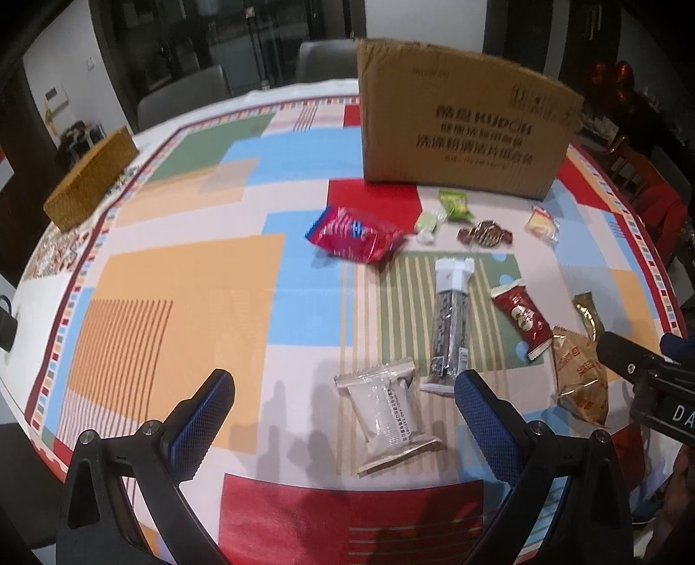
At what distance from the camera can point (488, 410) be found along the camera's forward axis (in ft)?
0.256

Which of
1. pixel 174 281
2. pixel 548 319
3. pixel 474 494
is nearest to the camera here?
pixel 474 494

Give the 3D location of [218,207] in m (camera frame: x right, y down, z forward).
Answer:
(-0.146, -0.102, 0.275)

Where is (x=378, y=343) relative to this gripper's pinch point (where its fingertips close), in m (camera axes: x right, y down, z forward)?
(0.024, -0.001, 0.055)

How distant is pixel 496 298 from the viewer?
18.7 centimetres

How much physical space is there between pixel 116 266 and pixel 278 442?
0.300 meters

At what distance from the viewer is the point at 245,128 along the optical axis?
0.397 meters

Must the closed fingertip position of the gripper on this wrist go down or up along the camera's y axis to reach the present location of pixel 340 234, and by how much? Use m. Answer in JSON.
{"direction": "up", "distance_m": 0.081}

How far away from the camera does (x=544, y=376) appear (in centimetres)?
15.8

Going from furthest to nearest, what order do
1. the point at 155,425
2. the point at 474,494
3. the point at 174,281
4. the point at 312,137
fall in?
the point at 312,137 → the point at 174,281 → the point at 474,494 → the point at 155,425

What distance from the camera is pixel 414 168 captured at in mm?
246

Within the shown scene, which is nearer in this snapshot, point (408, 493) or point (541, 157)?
point (408, 493)

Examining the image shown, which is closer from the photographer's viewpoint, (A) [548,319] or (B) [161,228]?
(A) [548,319]

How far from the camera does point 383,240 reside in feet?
0.671

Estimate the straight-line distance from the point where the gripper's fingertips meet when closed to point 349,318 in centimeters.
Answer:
6.8

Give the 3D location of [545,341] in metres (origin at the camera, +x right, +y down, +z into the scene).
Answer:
(0.157, 0.036, 0.163)

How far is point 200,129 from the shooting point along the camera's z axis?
1.460 ft

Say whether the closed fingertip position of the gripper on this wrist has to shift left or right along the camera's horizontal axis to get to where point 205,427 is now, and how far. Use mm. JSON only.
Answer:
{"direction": "left", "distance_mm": 50}

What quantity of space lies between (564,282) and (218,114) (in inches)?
28.80

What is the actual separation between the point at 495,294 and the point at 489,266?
0.115ft

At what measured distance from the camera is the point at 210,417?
0.276 ft

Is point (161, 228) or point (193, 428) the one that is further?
point (161, 228)

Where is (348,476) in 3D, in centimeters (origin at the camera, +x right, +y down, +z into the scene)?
(0.2, 11.3, 14.0)

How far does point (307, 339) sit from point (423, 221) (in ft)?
0.472

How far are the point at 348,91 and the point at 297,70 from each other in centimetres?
41.6

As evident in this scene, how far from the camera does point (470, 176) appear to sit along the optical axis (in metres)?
0.244

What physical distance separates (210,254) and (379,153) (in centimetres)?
19.4
